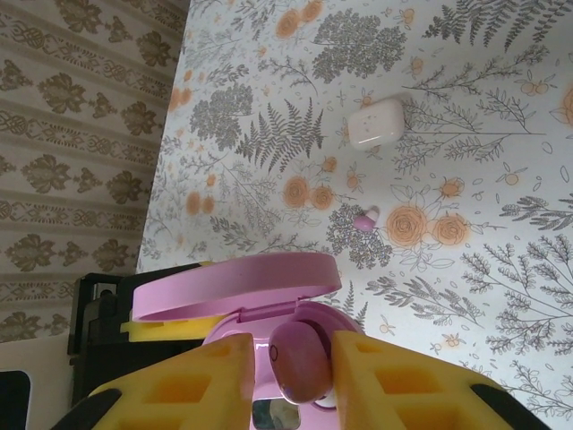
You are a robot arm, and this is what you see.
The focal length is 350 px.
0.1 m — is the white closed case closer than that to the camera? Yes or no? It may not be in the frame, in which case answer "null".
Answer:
No
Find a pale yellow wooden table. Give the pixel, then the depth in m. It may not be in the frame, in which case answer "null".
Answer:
null
